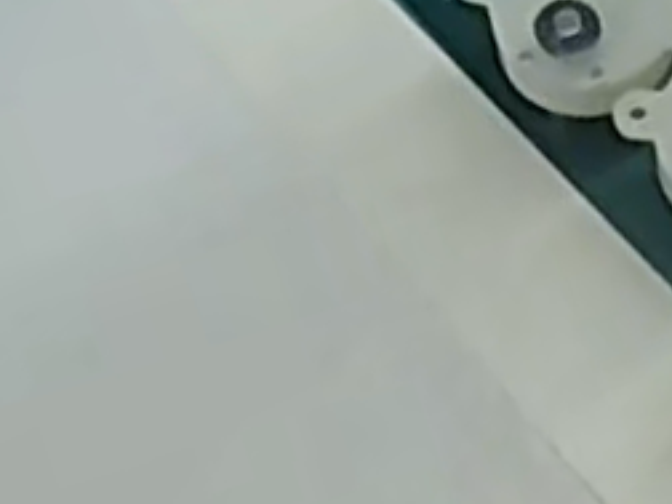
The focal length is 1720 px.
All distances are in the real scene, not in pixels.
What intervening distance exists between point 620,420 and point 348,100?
0.259 feet

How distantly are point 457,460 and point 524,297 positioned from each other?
0.104 ft

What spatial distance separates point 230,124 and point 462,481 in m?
0.081

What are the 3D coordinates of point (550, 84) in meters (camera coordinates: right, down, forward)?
(0.036, -0.028, 0.292)

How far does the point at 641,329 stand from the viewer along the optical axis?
296 millimetres

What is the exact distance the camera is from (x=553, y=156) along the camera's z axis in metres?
0.312

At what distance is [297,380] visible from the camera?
300 mm

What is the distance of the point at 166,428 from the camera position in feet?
0.981

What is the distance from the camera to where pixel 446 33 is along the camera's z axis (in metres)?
0.323

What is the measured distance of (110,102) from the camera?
0.326 metres

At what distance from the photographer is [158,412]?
30.1 cm

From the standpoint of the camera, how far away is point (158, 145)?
1.056ft

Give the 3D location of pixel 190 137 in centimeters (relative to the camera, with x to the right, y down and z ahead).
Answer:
(-2.6, -2.1, 32.2)

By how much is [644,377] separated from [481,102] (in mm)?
61

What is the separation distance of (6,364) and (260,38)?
3.00 inches

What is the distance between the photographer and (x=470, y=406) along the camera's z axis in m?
0.295

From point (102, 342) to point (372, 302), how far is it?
0.155ft

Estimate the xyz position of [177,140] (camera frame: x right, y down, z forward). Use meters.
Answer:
(-0.028, -0.020, 0.322)
